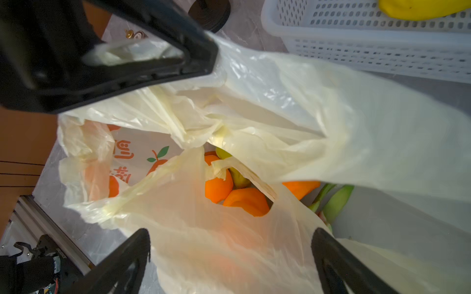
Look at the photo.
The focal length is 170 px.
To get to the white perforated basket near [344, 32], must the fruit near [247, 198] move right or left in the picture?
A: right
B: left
A: right
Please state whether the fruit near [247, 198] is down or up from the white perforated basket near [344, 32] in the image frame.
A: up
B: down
B: down
